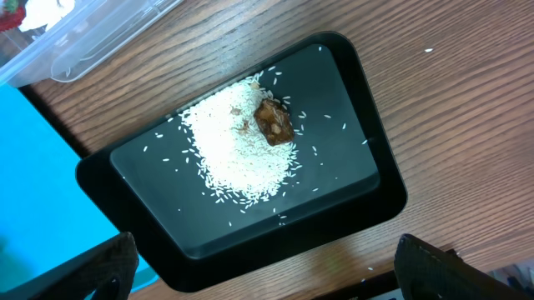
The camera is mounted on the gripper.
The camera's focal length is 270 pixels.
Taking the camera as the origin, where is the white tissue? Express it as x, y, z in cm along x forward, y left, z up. (21.5, 17.8, 10.7)
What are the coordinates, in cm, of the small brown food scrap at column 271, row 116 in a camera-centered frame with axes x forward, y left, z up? (24.2, -0.6, 2.9)
